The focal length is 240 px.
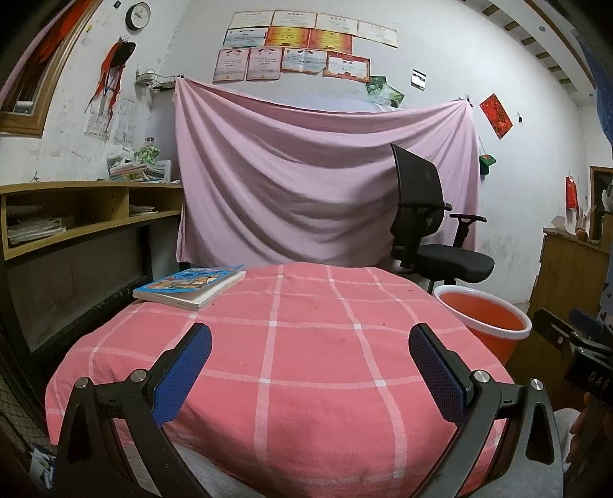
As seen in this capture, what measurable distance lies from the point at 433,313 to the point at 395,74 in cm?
149.2

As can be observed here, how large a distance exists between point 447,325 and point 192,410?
1.163 ft

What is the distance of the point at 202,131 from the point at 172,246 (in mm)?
680

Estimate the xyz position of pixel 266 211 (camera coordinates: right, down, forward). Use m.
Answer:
(-0.209, -0.240, 1.166)

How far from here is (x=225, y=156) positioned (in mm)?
1071

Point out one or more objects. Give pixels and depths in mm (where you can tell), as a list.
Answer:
- paperback book (192, 285): 340 mm
- black office chair (429, 230)
- hanging pink sheet (307, 184): 1156 mm
- pink checked tablecloth (307, 345): 250 mm
- bucket (485, 320)

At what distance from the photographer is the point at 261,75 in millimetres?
1038

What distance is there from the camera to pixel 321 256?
4.090 feet

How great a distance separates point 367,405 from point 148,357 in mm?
214

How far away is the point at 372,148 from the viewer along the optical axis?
3.762 ft

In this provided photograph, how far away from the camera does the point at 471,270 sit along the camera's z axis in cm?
70.3

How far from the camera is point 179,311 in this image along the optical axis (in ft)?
0.937

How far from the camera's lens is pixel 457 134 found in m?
1.146

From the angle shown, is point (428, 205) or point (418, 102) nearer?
point (428, 205)

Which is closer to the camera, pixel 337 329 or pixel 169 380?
pixel 169 380

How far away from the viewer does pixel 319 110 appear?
111.0 cm

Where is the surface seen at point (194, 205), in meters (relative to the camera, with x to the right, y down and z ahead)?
(-0.567, -0.269, 1.065)
